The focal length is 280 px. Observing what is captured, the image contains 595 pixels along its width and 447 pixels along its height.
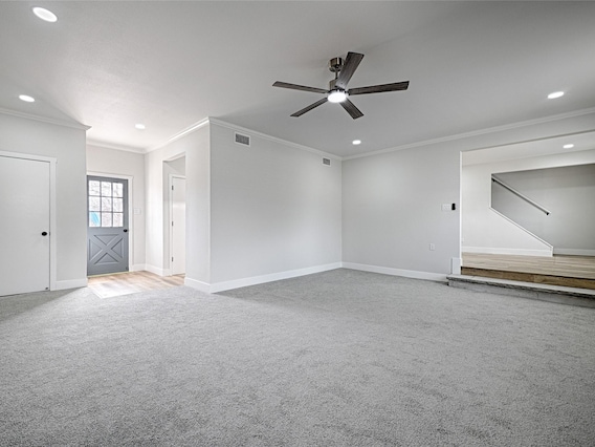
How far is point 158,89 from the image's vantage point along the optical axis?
11.6ft

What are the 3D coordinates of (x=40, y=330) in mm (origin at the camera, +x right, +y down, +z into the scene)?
(-2751, 1135, 2874)

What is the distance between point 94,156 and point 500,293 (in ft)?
27.0

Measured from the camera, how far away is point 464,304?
410cm

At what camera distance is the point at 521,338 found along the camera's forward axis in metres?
2.92

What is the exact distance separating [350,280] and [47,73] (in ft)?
18.0

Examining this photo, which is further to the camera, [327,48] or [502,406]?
[327,48]

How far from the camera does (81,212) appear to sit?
15.9 feet

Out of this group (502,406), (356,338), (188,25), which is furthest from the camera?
(356,338)

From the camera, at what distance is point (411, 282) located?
5.54 m

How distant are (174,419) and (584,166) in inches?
412

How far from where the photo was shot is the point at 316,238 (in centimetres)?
666

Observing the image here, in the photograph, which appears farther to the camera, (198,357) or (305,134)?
(305,134)

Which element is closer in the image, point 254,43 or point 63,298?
point 254,43

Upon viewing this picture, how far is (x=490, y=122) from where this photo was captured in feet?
16.0

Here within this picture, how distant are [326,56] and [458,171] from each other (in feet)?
13.0

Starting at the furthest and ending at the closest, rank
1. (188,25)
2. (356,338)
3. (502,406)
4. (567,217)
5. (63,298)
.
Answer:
1. (567,217)
2. (63,298)
3. (356,338)
4. (188,25)
5. (502,406)

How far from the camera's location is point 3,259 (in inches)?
162

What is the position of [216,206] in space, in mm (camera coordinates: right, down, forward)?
(-1371, -292, 4652)

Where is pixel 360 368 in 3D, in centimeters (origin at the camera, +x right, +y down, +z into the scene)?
(50, 115, 224)

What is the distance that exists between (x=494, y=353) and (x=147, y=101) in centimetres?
498

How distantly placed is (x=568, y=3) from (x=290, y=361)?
358 cm

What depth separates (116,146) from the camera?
20.1 ft
